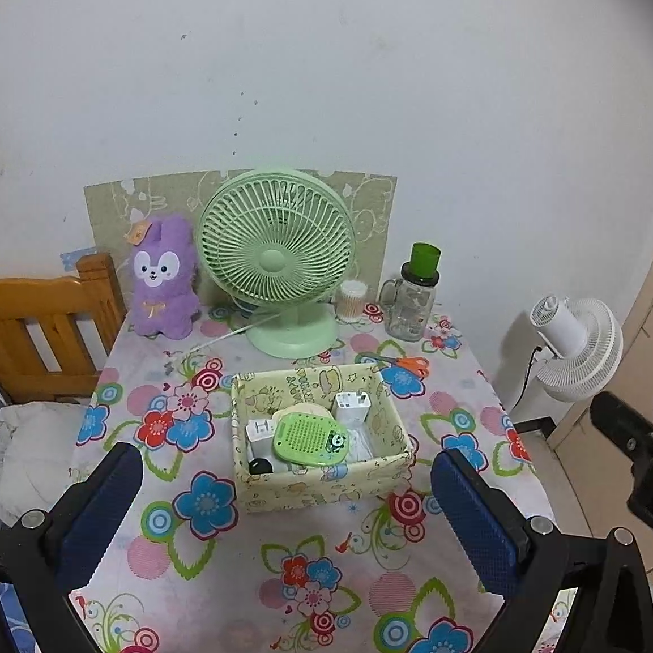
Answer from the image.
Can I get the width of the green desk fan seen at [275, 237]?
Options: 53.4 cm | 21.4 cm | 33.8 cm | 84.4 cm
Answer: 21.4 cm
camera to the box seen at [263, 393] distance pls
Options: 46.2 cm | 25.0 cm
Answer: 46.2 cm
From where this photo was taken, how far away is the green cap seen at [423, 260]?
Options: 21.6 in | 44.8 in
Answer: 21.6 in
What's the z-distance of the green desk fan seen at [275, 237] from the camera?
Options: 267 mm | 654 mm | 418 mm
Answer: 418 mm
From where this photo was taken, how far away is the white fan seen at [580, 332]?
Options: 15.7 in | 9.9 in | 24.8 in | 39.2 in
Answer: 24.8 in
